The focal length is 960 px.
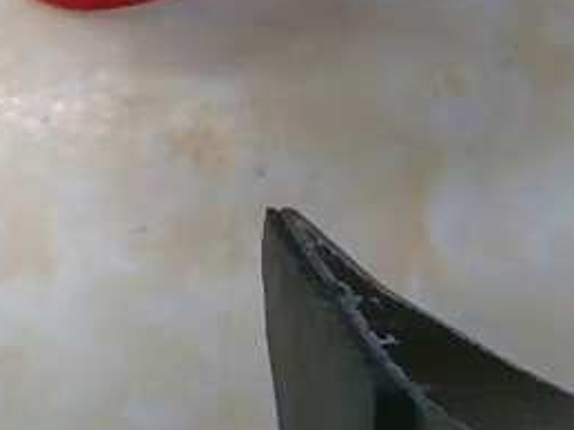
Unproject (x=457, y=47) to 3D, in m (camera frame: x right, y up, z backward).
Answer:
(0.038, 0.039, -0.224)

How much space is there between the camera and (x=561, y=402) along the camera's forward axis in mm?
88

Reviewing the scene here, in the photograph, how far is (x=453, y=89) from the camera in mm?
224

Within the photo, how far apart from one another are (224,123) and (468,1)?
0.063m

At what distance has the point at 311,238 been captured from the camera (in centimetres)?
13.6

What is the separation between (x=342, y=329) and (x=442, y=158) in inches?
5.04

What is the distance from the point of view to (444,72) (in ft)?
0.736

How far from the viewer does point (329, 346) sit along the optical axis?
0.105 m

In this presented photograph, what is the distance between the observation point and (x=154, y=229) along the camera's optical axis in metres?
0.224

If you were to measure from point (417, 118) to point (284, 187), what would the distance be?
0.034m

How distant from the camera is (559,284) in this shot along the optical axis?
22.4cm

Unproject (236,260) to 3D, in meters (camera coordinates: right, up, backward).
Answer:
(-0.012, -0.010, -0.224)

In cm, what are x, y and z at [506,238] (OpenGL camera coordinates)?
(4.8, -0.5, -22.4)

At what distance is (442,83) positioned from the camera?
224mm

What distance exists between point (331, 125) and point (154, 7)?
1.98 inches

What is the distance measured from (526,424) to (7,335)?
167 millimetres

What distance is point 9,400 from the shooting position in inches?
8.79
